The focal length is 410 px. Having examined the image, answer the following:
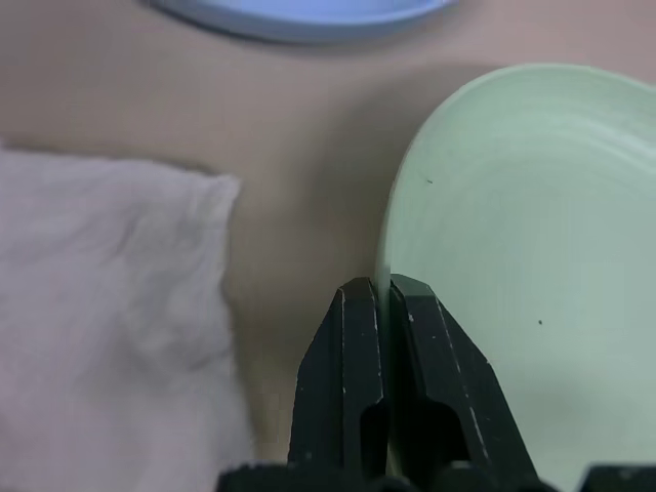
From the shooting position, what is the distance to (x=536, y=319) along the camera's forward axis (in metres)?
0.126

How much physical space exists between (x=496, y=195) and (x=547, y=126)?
0.135ft

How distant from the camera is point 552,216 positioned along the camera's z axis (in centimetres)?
14.2

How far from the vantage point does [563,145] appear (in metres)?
0.153

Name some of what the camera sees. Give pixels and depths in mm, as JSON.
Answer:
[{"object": "mint green plate", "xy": [522, 257], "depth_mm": 132}]

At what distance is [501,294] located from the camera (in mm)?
124

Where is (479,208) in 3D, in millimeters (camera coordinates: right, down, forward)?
(51, -12, 132)

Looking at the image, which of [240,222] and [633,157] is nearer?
[240,222]

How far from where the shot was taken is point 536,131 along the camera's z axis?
14.9 centimetres

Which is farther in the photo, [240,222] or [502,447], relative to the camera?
[240,222]

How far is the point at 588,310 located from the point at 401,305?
0.092 m

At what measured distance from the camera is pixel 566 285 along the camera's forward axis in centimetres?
13.4

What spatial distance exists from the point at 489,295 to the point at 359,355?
0.228 feet

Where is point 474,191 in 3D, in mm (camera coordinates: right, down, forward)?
(50, -18, 133)

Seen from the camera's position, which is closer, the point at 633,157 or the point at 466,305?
the point at 466,305

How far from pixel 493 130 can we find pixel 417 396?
10.9 centimetres

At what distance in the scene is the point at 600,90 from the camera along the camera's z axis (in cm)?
15.0

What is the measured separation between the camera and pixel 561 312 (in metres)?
0.129
